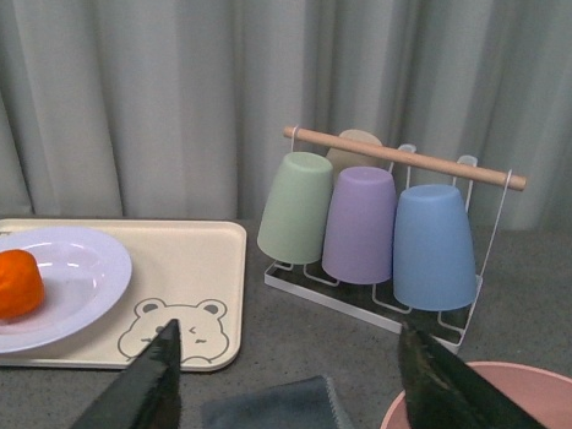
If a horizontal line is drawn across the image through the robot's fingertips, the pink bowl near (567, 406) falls below it.
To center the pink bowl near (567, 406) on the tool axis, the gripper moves 22.0 centimetres right and 21.1 centimetres down.
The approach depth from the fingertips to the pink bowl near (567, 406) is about 15.3 centimetres.
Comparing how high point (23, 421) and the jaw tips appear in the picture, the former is lower.
